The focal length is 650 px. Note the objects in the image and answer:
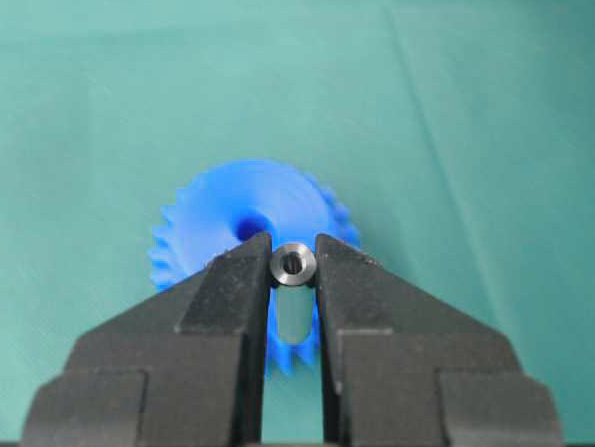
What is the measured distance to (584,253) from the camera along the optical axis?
277 millimetres

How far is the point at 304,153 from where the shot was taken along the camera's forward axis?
30.4 cm

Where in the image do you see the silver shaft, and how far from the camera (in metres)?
[294, 264], 0.142 metres

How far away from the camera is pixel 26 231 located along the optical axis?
0.926ft

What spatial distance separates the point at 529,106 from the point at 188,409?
0.284 m

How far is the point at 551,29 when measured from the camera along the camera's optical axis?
34.8 centimetres

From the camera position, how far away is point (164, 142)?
0.307 metres

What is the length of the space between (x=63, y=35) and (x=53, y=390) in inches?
11.89

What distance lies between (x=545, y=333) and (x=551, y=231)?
0.048m

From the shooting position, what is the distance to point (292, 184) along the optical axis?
241 millimetres

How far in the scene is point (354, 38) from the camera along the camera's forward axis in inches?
13.49

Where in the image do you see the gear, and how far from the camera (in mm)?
(227,195), 238 mm

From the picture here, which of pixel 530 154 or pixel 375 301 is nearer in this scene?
pixel 375 301

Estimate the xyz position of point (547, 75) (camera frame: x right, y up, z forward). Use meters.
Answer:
(0.126, 0.075, 0.330)

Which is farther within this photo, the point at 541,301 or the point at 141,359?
the point at 541,301

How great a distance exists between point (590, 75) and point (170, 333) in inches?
11.92

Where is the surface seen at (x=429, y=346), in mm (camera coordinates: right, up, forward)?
(19, -17, 92)

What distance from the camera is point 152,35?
0.343 meters

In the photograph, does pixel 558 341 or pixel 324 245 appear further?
pixel 558 341
